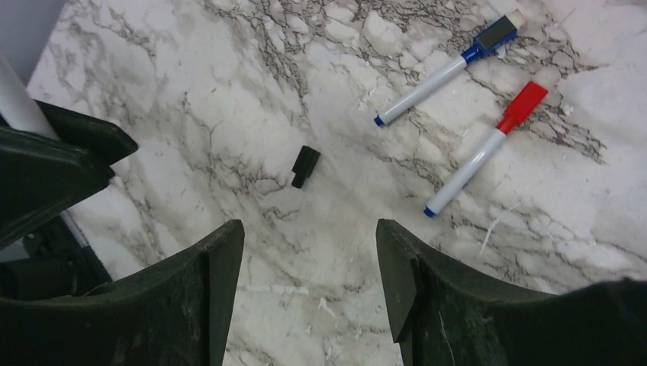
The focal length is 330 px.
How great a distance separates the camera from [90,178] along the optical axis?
0.112m

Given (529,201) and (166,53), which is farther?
(166,53)

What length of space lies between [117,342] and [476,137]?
222mm

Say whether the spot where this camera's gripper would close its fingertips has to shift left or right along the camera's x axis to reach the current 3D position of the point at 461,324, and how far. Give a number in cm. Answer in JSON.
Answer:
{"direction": "right", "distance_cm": 3.2}

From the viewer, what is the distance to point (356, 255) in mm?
254

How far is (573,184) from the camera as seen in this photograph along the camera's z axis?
19.9cm

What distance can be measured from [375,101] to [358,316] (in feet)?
0.536

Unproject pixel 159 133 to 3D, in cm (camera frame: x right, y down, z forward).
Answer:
(-17.2, -5.3, 34.0)

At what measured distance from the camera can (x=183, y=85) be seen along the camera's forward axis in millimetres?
328

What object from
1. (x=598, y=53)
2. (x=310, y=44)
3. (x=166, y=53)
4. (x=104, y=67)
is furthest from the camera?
(x=104, y=67)

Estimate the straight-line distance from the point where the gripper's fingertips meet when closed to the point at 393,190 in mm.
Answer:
110

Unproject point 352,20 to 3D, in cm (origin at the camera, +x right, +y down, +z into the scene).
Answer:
(2.0, -12.9, 25.8)

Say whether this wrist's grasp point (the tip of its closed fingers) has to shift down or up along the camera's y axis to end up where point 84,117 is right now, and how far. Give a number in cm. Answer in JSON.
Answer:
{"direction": "up", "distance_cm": 4.2}

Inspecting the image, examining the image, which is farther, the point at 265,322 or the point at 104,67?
the point at 104,67

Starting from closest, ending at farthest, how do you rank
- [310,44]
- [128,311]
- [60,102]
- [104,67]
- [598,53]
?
1. [128,311]
2. [598,53]
3. [310,44]
4. [104,67]
5. [60,102]

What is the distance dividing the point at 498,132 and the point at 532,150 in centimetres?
2.5

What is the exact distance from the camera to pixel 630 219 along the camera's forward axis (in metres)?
0.188

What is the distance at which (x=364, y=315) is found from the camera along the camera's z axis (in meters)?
0.251

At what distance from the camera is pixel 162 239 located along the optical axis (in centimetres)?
33.7

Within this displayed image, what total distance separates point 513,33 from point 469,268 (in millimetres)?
181

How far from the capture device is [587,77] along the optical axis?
0.197 meters

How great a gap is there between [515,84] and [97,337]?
0.243m

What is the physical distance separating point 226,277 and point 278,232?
16.1cm

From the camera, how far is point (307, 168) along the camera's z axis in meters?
0.261

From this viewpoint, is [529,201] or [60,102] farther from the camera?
[60,102]

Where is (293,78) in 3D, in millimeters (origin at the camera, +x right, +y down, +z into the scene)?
(-27, -90, 278)

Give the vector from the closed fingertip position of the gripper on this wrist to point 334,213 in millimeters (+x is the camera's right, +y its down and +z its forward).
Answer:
(14, 4, 112)
